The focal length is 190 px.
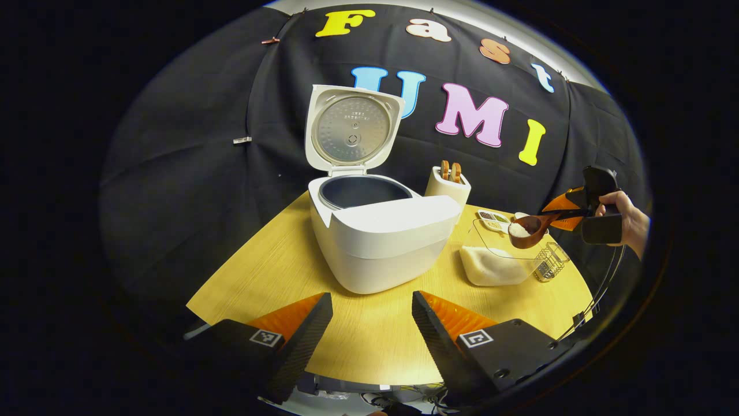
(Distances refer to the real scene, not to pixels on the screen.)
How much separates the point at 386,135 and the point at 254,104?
698 millimetres

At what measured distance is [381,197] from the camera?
474mm

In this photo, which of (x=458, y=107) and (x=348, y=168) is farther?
(x=458, y=107)

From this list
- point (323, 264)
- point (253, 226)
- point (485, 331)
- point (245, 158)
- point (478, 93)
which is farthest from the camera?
point (253, 226)

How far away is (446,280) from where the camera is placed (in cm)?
36.9

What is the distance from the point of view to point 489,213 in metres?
0.676

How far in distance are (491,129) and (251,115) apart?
1.120 meters

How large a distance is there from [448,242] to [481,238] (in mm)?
140

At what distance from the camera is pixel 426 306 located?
11.3 cm

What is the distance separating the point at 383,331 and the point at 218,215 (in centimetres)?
81.2

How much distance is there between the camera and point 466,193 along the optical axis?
0.506 meters

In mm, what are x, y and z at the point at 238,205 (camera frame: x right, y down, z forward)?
(-640, -31, 730)

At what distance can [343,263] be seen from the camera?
0.848 feet

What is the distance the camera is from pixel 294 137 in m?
0.741

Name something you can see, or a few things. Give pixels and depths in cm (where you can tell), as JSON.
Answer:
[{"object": "wooden spoon", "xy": [528, 229]}, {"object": "clear rice container", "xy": [499, 259]}, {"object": "open rice cooker", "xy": [381, 231], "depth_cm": 21.5}]

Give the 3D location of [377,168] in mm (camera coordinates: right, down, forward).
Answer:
(32, -219, 802)

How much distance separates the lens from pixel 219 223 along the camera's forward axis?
2.035 ft

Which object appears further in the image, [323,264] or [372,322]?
[323,264]
